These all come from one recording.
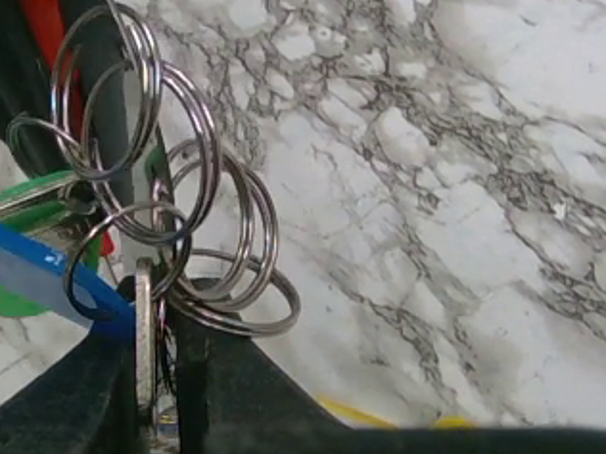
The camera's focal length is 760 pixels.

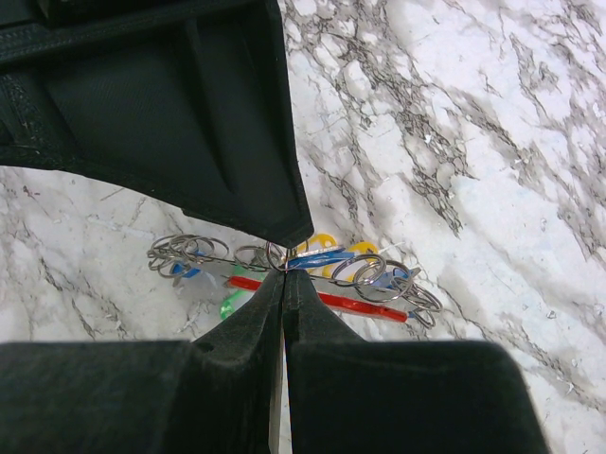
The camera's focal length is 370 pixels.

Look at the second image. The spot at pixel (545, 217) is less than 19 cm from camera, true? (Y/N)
N.
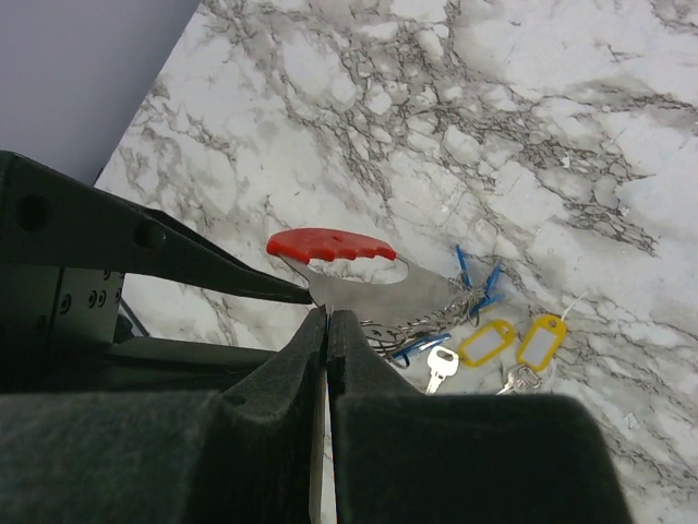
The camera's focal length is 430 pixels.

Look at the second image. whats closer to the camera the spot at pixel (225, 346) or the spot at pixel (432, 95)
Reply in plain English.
That's the spot at pixel (225, 346).
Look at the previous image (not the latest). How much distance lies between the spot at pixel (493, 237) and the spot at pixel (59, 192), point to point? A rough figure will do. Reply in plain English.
It comes to 36 cm.
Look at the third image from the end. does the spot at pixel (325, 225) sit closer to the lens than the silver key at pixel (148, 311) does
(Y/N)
N.
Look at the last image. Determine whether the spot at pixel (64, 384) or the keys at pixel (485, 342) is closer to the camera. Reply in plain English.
That's the spot at pixel (64, 384).
